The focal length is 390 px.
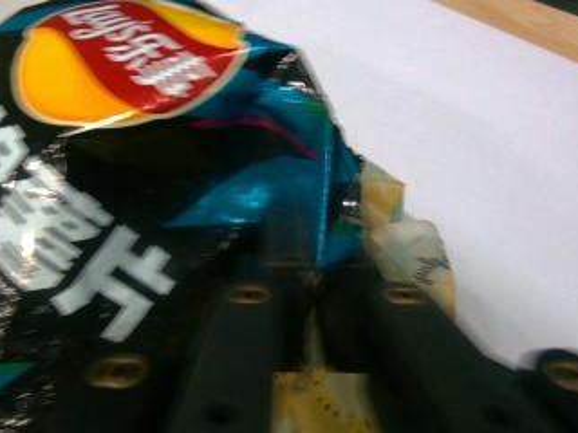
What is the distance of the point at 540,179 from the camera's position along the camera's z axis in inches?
7.94

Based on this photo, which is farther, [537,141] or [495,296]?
[537,141]

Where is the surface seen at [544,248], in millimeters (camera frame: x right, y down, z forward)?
(113, 14, 181)

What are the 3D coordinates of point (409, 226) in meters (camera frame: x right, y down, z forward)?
(0.032, 0.003, 0.107)

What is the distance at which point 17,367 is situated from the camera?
7.4 centimetres

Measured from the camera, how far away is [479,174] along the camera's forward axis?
0.206 metres

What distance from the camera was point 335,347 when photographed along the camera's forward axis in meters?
0.081

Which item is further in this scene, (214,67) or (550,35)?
(550,35)

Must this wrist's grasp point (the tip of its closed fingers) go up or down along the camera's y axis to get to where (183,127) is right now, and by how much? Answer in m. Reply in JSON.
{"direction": "up", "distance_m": 0.026}

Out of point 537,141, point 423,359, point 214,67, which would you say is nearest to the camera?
point 423,359

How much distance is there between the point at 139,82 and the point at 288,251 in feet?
0.157

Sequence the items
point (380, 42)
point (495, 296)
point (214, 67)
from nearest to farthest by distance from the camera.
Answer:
point (214, 67) → point (495, 296) → point (380, 42)

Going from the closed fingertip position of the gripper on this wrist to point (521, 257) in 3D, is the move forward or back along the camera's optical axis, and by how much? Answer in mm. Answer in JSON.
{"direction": "forward", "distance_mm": 66}

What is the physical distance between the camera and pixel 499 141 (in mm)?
218

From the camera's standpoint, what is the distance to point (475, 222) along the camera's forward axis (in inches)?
7.50

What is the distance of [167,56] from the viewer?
0.084 m

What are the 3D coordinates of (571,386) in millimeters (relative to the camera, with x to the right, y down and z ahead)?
(39, 23, 56)

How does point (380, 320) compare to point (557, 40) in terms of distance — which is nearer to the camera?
point (380, 320)

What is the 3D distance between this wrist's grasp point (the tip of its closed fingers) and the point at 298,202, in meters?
0.029

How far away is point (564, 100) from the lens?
0.232 meters

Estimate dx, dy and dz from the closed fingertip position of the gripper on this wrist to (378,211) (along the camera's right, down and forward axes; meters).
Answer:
(0.026, -0.008, 0.011)

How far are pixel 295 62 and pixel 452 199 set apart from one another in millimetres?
152

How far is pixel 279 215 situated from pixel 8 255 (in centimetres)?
5.9

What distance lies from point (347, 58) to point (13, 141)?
0.229m

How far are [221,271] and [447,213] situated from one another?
0.473ft

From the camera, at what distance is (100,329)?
7.2 centimetres

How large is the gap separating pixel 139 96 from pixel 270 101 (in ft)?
0.096
